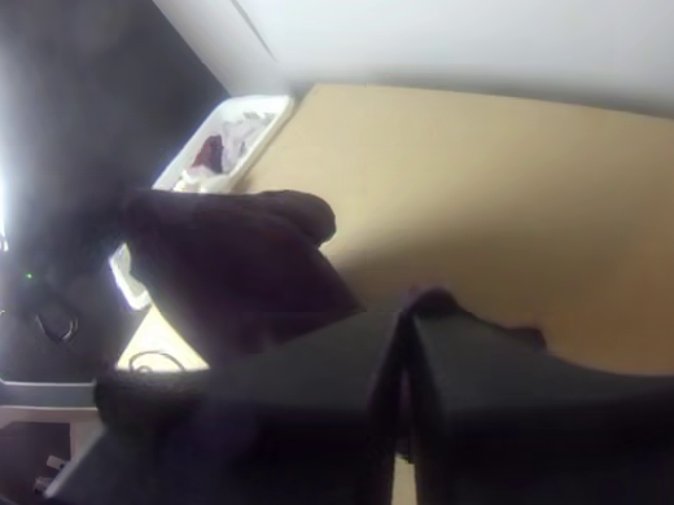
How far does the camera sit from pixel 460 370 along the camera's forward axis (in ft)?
0.183

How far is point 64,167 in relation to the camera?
1423 millimetres

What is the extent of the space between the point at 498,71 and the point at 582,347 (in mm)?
544

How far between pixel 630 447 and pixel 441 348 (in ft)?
0.109

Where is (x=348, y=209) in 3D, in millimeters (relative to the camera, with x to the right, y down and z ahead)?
(16, -65, 665)

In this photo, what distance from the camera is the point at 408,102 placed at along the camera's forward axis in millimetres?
723

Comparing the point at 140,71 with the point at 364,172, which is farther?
the point at 140,71

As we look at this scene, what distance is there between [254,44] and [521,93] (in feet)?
2.754

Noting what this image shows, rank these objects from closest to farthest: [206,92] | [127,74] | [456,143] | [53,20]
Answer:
[456,143], [53,20], [127,74], [206,92]

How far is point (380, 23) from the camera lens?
80.5 centimetres

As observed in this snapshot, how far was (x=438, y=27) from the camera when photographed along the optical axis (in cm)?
71.6

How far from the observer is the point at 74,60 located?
132.4cm

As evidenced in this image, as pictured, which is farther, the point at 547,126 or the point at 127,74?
the point at 127,74

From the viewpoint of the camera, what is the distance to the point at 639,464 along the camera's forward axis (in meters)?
0.035

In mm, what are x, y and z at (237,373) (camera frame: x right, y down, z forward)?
(-13, 15, 54)

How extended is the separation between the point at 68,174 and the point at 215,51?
0.724 metres

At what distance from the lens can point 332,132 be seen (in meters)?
0.795
